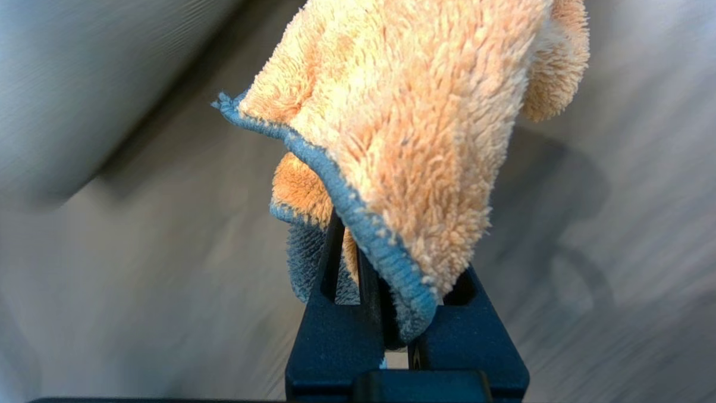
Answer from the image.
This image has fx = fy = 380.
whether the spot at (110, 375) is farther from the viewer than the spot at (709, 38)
yes
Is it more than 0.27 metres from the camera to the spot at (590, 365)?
no
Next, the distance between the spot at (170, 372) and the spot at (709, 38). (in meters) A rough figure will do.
0.57 metres
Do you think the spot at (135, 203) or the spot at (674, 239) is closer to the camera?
the spot at (674, 239)
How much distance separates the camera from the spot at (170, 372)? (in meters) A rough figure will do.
0.48 metres
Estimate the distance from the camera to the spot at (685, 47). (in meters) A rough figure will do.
0.15 metres
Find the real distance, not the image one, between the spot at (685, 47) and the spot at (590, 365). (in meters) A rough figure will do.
0.16 metres
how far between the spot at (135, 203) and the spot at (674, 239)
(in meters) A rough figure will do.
0.42 metres
